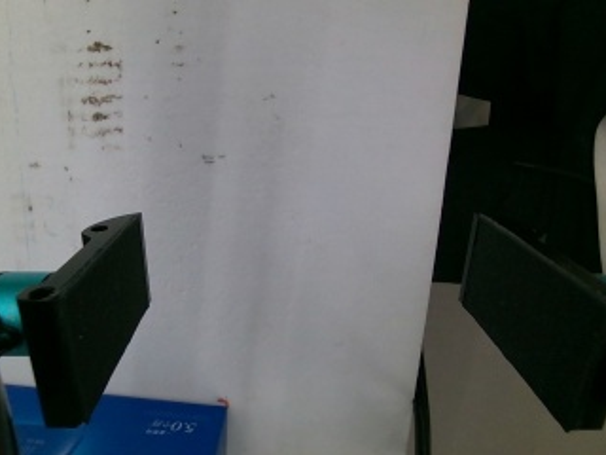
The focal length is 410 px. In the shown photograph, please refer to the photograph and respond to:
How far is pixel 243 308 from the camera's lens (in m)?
0.302

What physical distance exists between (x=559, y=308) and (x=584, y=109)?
380 millimetres

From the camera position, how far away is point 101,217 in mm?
287

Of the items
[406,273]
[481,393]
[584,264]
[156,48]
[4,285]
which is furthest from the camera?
[481,393]

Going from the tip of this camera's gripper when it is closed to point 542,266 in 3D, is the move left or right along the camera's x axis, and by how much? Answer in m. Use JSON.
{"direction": "right", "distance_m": 0.045}

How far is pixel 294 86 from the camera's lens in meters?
0.273

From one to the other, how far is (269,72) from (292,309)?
0.547 ft

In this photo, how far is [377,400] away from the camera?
320mm

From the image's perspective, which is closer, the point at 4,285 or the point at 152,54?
the point at 4,285

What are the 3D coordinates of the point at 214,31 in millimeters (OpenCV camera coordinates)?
(-58, -128, 265)

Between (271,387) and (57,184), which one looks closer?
(57,184)

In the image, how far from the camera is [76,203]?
0.933ft

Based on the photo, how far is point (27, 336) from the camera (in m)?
0.065

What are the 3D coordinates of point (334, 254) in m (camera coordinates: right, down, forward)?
(0.022, 0.020, 0.296)

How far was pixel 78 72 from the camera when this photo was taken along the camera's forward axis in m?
0.267

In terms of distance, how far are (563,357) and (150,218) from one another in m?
0.264

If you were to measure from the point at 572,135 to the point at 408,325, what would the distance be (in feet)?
0.772

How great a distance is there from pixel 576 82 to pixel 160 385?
435mm

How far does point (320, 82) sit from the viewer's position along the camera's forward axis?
0.896ft

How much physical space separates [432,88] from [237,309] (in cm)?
20.4

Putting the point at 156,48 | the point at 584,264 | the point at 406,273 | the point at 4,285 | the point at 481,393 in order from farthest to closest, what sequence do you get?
the point at 481,393, the point at 584,264, the point at 406,273, the point at 156,48, the point at 4,285

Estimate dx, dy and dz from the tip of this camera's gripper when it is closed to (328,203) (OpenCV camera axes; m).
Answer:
(0.017, -0.018, 0.177)

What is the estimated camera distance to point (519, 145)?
40.4cm

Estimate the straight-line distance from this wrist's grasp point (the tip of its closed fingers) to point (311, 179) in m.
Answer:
0.177

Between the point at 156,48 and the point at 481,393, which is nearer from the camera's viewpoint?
the point at 156,48

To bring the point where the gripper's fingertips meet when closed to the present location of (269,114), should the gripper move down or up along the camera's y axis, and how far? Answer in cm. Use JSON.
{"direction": "up", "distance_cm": 7.8}

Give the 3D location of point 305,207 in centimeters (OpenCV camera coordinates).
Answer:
(0.1, -1.4, 28.9)
